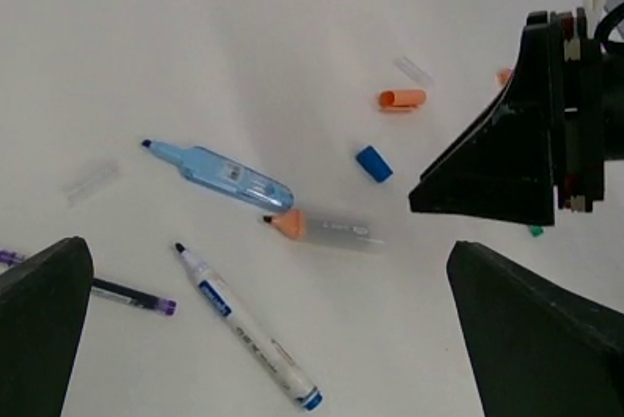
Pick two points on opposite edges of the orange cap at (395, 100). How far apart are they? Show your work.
Real span ≈ 4.4 cm
Endpoints: (379, 100), (425, 100)
Apparent span = 425 - 379 = 46 px
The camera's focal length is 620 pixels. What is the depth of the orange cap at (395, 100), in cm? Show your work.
Depth = focal length * real span / apparent span = 620 * 4.4 / 46 = 59.3 cm
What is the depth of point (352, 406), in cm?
40.9
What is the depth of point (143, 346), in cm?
37.4
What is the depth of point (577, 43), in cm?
27.7
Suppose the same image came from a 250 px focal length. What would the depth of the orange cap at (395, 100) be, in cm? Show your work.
Depth = focal length * real span / apparent span = 250 * 4.4 / 46 = 23.9 cm
